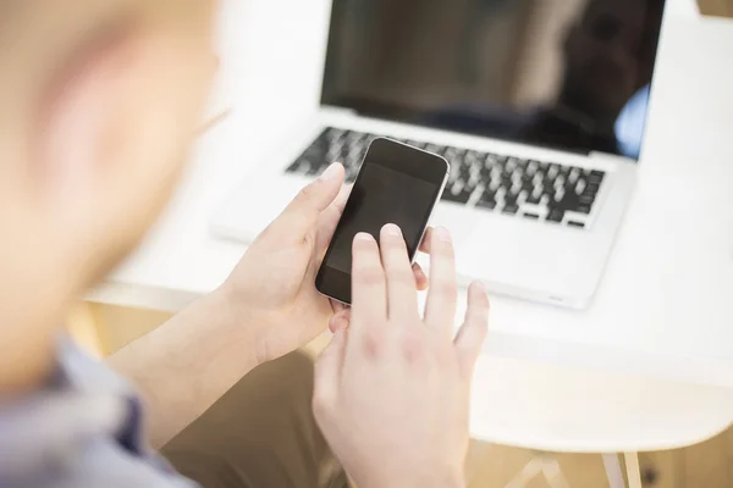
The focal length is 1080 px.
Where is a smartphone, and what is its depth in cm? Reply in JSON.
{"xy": [384, 204], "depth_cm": 77.0}
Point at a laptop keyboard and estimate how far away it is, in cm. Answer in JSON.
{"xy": [478, 177], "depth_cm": 85.5}
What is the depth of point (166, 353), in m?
0.794
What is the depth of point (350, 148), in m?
0.886
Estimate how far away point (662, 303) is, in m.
0.752
